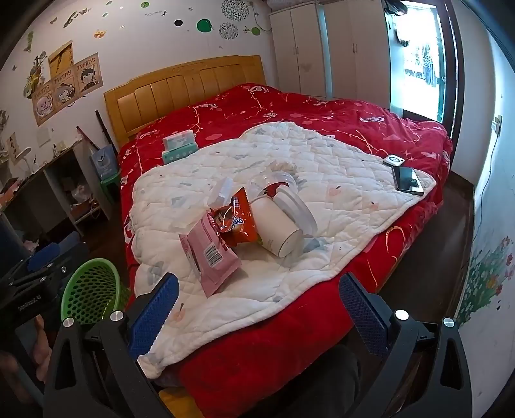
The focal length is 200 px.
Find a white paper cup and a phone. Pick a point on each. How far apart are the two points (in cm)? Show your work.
White paper cup: pixel (277, 231), depth ≈ 27.6 cm
Phone: pixel (405, 176), depth ≈ 42.1 cm
Difference across the image ≈ 39.8 cm
Depth difference = 42.1 − 27.6 = 14.5 cm
Distance = √(difference across the image² + depth difference²) = √(39.8² + 14.5²) = 42.4 cm
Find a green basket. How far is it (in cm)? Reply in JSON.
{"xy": [95, 292], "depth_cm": 47.3}
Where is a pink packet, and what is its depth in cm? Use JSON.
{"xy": [213, 261], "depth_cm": 26.3}
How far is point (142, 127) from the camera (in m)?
1.495
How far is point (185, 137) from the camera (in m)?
0.722
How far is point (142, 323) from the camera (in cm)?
6.5
